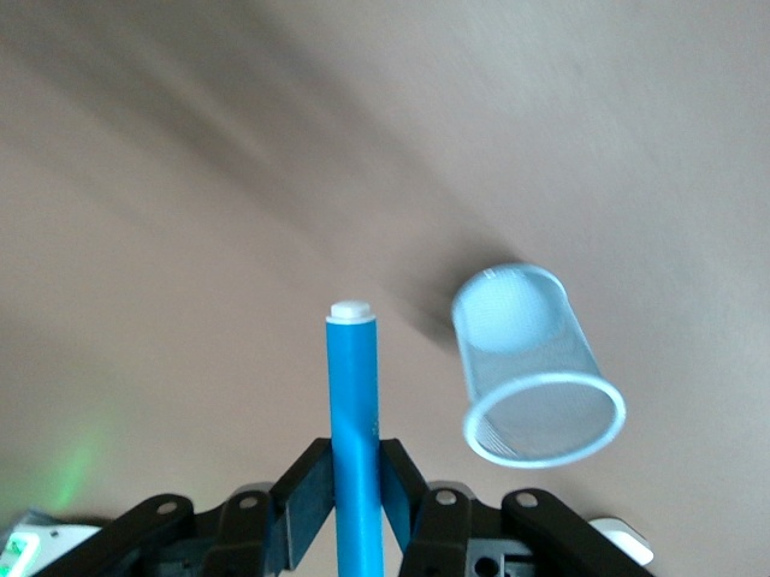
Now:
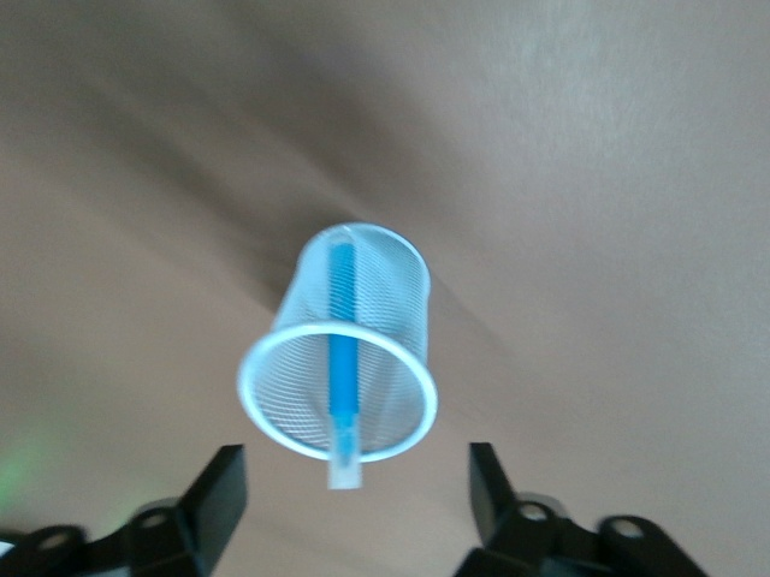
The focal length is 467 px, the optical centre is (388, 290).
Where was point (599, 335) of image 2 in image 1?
[687, 352]
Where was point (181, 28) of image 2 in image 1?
[418, 107]
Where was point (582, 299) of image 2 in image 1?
[683, 326]
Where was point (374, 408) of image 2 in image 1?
[540, 422]
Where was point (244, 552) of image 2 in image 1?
[326, 526]
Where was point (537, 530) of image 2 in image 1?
on the gripper
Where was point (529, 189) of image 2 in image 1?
[670, 246]
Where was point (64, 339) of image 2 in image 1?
[212, 355]
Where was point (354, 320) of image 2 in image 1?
[580, 369]
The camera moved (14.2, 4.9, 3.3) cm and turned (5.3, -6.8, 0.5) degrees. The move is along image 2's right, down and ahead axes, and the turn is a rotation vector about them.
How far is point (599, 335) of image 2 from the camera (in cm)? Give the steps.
Match in image 1: (687, 352)
Lens distortion: small
Corrected for the turn = (687, 352) rotated by (-5.3, 6.8, -0.5) degrees = (779, 401)
Shift in x = 779 - 599 = 180 px
Pixels from centre = 779 - 388 = 391 px
Depth = (focal length * move right - pixels from centre * move ahead) / shift = (467 * 14.2 - 391 * 3.3) / 180 = (6631.4 - 1290.3) / 180 = 5341.1 / 180 = 29.7 cm
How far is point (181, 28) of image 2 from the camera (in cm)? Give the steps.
Match in image 1: (418, 107)
Lens distortion: small
Corrected for the turn = (418, 107) rotated by (-5.3, 6.8, -0.5) degrees = (471, 153)
Shift in x = 471 - 181 = 290 px
Pixels from centre = 471 - 388 = 83 px
Depth = (focal length * move right - pixels from centre * move ahead) / shift = (467 * 14.2 - 83 * 3.3) / 290 = (6631.4 - 273.9) / 290 = 6357.5 / 290 = 21.9 cm
